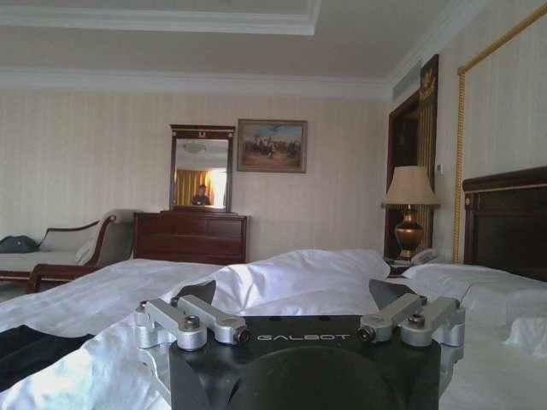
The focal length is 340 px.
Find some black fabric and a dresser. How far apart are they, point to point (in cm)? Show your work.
Black fabric: at (29, 350), depth ≈ 61.5 cm
Dresser: at (169, 235), depth ≈ 343.9 cm
Offset across the image ≈ 62.3 cm
Depth offset = 343.9 - 61.5 = 282.4 cm
Straight-line distance = √(offset across the image² + depth offset²) = √(62.3² + 282.4²) = 289.2 cm
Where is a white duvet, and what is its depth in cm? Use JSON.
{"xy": [302, 282], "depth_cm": 85.1}
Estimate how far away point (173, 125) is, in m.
3.79
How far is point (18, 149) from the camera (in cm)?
389.0
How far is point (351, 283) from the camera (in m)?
1.06
